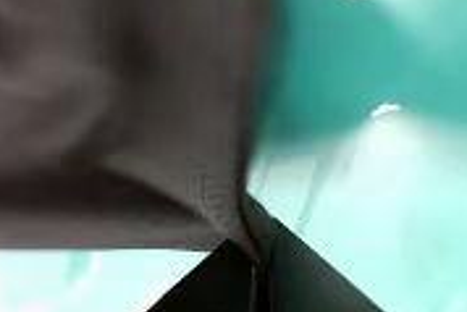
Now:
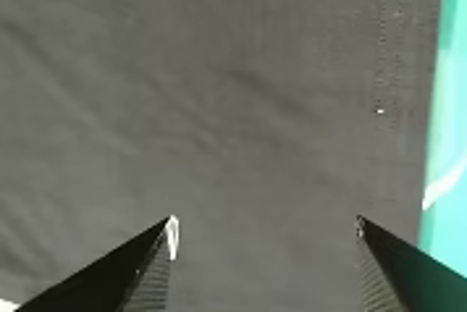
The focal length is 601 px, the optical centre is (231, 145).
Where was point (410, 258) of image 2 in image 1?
on the gripper
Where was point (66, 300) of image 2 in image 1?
on the gripper
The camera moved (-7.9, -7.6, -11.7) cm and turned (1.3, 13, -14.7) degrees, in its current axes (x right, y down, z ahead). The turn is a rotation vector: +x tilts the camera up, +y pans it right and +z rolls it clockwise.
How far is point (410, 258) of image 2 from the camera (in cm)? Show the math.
Match in image 1: it moves with the camera, so can't triangulate
Depth by eye ≈ 14.1 cm
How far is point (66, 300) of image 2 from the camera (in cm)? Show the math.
Match in image 1: it moves with the camera, so can't triangulate
Depth by eye ≈ 11.4 cm
